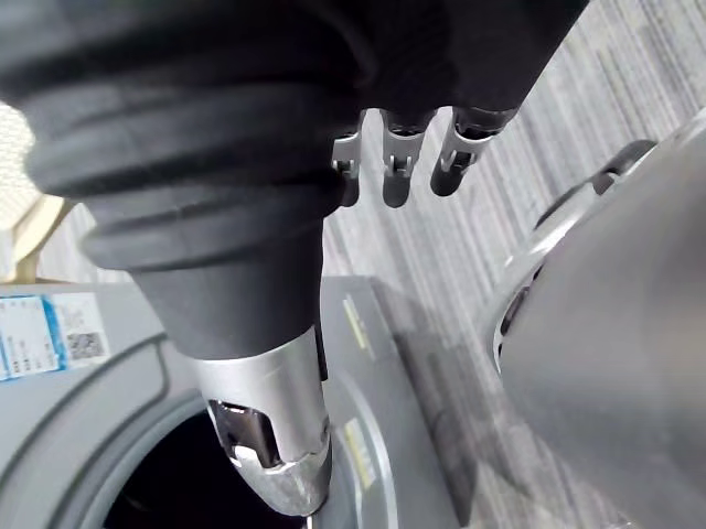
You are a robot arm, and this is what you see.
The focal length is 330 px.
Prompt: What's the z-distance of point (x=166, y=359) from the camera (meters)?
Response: 0.311

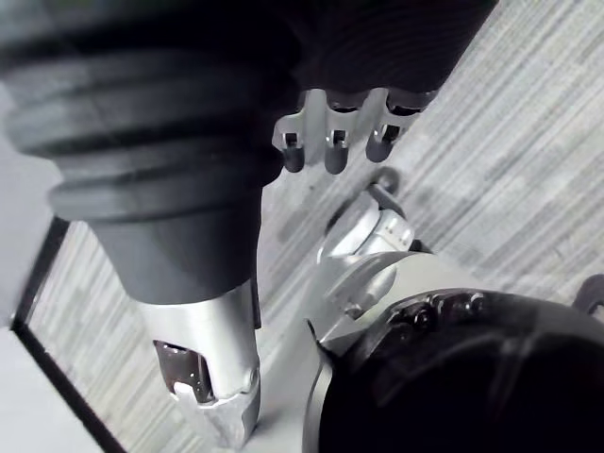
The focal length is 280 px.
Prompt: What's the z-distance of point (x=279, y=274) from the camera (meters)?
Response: 0.647

